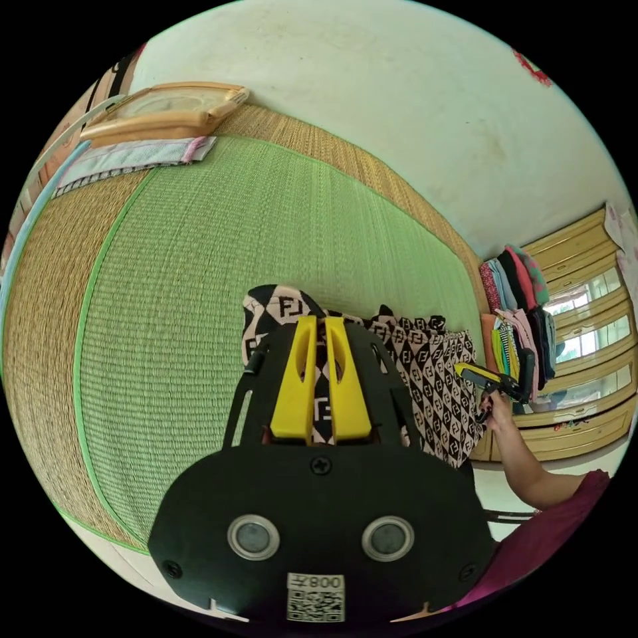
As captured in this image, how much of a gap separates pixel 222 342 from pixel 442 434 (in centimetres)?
46.3

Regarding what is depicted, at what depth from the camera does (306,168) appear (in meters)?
0.371

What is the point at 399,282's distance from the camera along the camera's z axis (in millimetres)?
430

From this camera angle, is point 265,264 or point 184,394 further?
point 265,264

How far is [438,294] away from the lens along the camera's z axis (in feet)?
1.779

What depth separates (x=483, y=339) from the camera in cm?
74.6

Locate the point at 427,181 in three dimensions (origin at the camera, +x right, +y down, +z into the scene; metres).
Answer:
(0.555, -0.740, 0.712)

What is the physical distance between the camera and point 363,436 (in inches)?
2.40

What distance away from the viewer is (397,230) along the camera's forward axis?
1.639 ft

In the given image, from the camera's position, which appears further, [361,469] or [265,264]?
[265,264]

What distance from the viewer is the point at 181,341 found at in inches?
7.19

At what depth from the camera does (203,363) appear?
0.626 ft

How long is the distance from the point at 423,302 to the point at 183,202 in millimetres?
585

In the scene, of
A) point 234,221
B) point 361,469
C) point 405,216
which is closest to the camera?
point 361,469

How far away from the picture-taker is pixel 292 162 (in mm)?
352

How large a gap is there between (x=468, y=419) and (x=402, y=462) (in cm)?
55.5

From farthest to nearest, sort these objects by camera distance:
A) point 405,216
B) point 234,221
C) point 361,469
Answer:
point 405,216
point 234,221
point 361,469

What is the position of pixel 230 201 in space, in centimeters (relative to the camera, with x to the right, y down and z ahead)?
(-15.4, -20.6, 25.4)

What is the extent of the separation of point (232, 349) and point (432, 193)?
3.927 feet

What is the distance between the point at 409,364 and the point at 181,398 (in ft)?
1.260

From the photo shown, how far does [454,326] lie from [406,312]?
30.9 centimetres

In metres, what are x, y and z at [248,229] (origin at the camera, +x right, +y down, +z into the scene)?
(-0.116, -0.149, 0.262)
